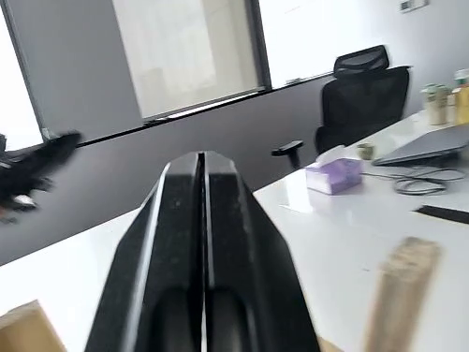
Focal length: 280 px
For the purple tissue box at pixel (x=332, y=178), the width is 8 centimeters.
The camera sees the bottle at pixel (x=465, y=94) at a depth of 95 centimeters.
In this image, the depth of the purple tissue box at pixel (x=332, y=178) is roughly 74 centimeters.
